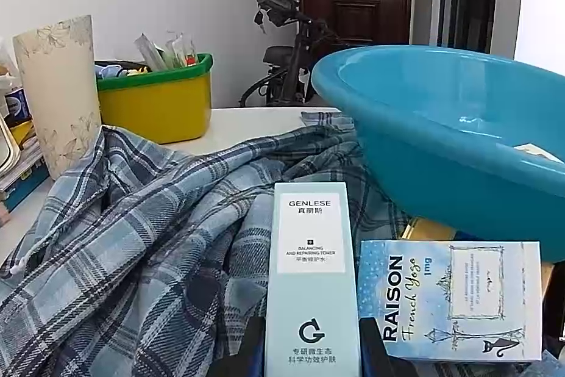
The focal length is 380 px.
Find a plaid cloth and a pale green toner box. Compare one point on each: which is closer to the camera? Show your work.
Plaid cloth: pixel (99, 259), depth ~ 17.1 cm
Pale green toner box: pixel (309, 283), depth ~ 11.7 cm
Depths: 11.7 < 17.1
Closer: pale green toner box
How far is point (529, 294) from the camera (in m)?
0.144
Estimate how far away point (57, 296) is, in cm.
15.4
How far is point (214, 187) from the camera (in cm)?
23.3
